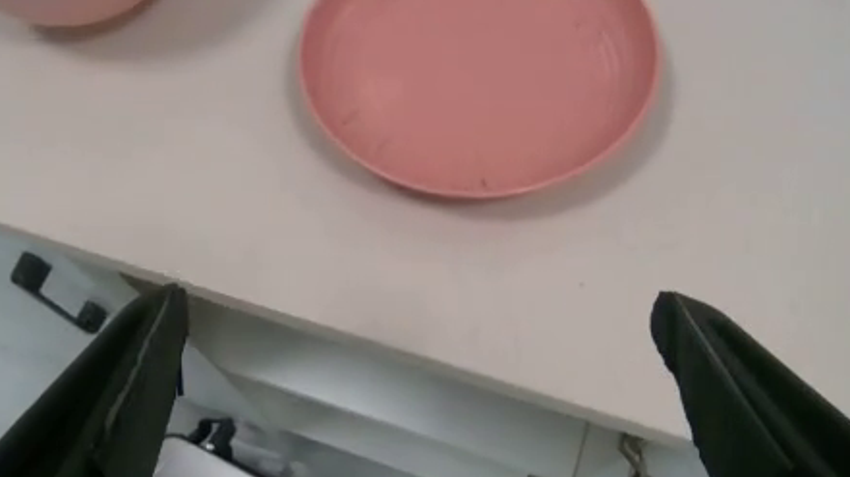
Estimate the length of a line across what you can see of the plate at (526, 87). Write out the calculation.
Real size ≈ 17.2 cm
Opposite edges: (300, 87), (655, 87)
Size in the image = 655 - 300 = 355 px
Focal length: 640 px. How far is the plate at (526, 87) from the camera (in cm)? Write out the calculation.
Distance = focal length × real size / size in the image = 640 × 17.2 / 355 = 31.0 cm
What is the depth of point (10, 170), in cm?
32.8
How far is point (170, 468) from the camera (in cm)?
105.9
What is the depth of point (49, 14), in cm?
32.9
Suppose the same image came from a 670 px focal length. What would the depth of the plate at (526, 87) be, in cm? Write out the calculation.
Distance = focal length × real size / size in the image = 670 × 17.2 / 355 = 32.5 cm
